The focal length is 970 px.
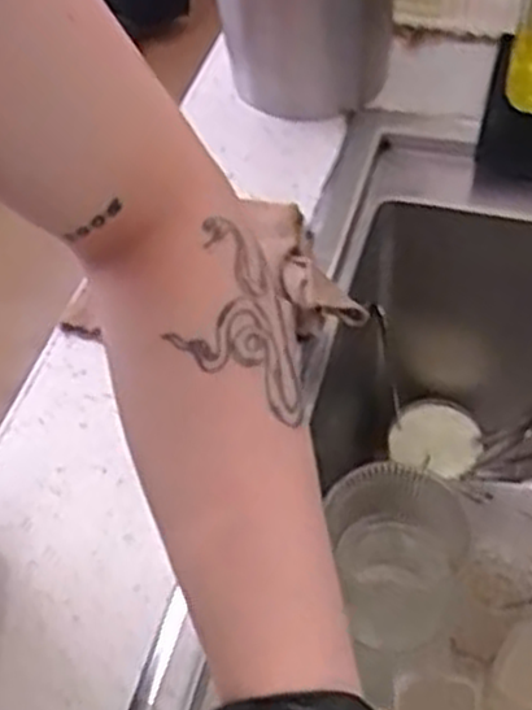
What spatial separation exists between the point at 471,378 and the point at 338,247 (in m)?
0.196

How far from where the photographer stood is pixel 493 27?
0.699 meters

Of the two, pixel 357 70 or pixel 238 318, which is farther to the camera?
pixel 357 70

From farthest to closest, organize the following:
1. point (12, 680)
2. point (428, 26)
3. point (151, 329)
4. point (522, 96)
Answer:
point (428, 26) > point (522, 96) > point (12, 680) > point (151, 329)

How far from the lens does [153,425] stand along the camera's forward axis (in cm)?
34.3

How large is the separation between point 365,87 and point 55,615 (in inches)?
15.63

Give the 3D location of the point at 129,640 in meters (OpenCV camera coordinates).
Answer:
(-0.061, 0.127, 0.444)

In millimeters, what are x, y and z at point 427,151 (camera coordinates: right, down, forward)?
(110, -139, 652)

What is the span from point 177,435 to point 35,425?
0.209 m

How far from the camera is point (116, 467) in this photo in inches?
19.62

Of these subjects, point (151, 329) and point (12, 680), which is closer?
point (151, 329)

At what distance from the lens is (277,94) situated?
25.96 inches

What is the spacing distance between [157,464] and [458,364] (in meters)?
0.445

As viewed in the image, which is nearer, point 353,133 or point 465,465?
point 353,133

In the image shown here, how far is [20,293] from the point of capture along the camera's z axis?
5.414 ft

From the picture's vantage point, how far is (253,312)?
336 mm

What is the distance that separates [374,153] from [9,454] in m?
0.309

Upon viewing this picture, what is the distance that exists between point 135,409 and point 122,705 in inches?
5.99

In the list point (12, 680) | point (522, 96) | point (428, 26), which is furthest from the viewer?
point (428, 26)

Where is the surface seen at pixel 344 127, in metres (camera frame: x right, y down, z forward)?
(0.054, -0.157, 0.665)

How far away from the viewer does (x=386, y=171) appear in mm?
662

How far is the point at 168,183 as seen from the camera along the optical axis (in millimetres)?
332

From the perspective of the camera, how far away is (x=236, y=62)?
2.166ft
